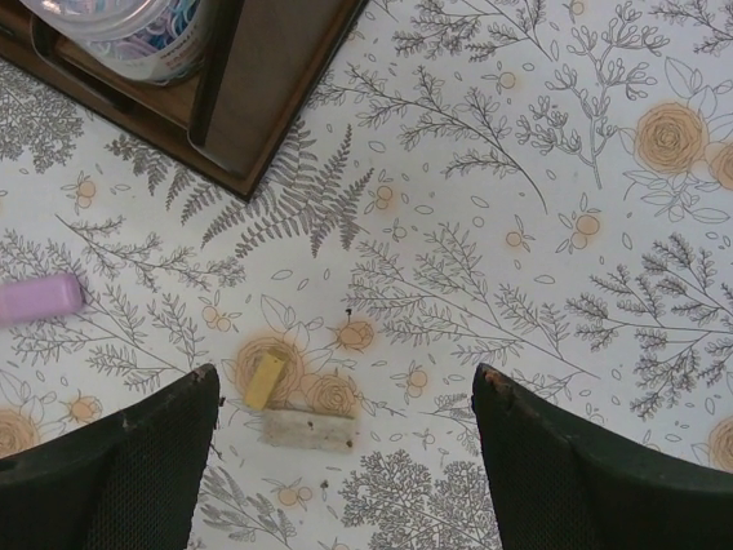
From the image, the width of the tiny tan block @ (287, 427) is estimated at 2.1 cm.
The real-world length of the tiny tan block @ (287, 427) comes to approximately 5.1 cm.
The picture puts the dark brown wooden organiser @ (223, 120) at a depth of 21.3 cm.
